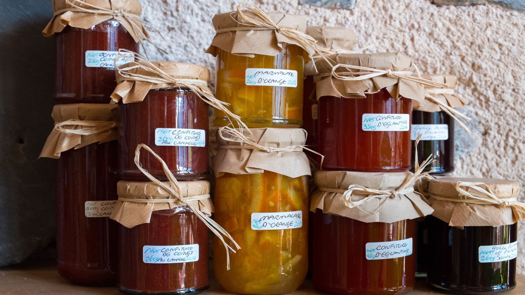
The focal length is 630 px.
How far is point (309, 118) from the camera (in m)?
0.568
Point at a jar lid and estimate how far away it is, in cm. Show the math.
Pixel: (357, 194)
Edges: (315, 191), (431, 208)
Span in pixels = sqrt((431 - 315)^2 + (208 - 191)^2) = 117 px
Actual span ≈ 9.1 cm
Distance from the camera = focal length * actual span / span in pixels = 630 * 9.1 / 117 = 49.0 cm
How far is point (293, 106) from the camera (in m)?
0.511
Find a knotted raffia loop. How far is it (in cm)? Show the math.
Pixel: (169, 81)
Edges: (115, 59), (247, 127)
Span in pixels = sqrt((247 - 115)^2 + (127 - 59)^2) = 148 px
Actual span ≈ 11.4 cm
Distance from the camera = focal length * actual span / span in pixels = 630 * 11.4 / 148 = 48.5 cm
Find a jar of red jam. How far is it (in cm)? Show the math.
Pixel: (84, 194)
Edges: (81, 104), (89, 285)
Span in pixels = sqrt((89 - 81)^2 + (285 - 104)^2) = 181 px
Actual span ≈ 15.2 cm
Distance from the camera = focal length * actual span / span in pixels = 630 * 15.2 / 181 = 52.9 cm
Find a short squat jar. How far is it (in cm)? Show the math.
Pixel: (166, 129)
Edges: (146, 180), (190, 64)
Span in pixels = sqrt((190 - 146)^2 + (180 - 64)^2) = 124 px
Actual span ≈ 9.5 cm
Distance from the camera = focal length * actual span / span in pixels = 630 * 9.5 / 124 = 48.3 cm
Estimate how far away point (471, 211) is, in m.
0.490
